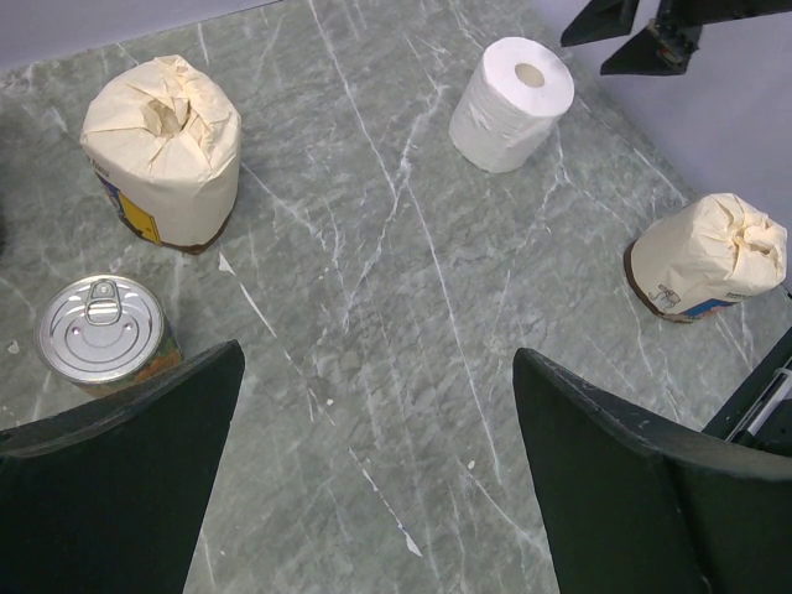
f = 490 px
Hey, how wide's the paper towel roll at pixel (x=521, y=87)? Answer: 103 mm.
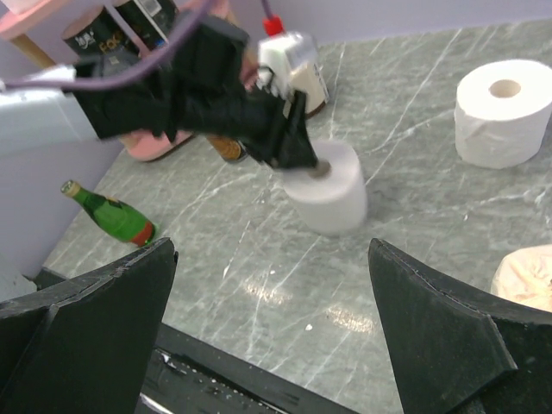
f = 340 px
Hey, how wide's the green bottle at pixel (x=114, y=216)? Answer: 57 mm.
